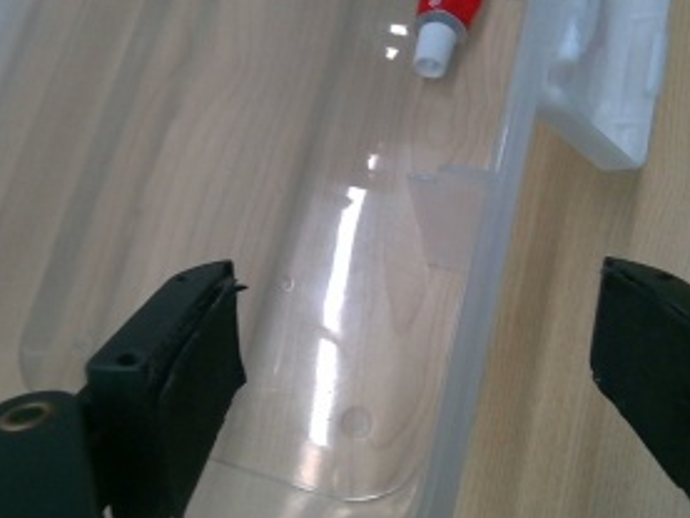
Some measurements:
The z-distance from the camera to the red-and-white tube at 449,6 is 8.4 in.
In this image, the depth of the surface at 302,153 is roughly 9.0 in.
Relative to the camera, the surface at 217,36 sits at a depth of 9.9 in.
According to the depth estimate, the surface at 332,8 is 9.6 in from the camera.
